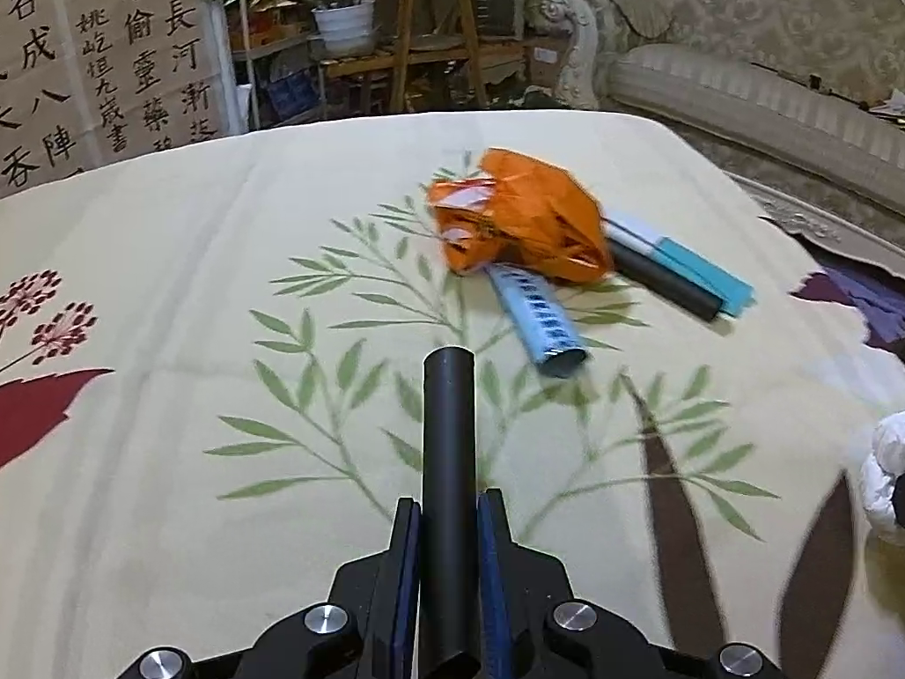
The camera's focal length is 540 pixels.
In the image, should the orange bag @ (526, 216) move up or down to reach the black tube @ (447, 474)?
Answer:
down
To reach where the orange bag @ (526, 216) sits, must the black tube move closer to the camera or farther from the camera?
Answer:
farther
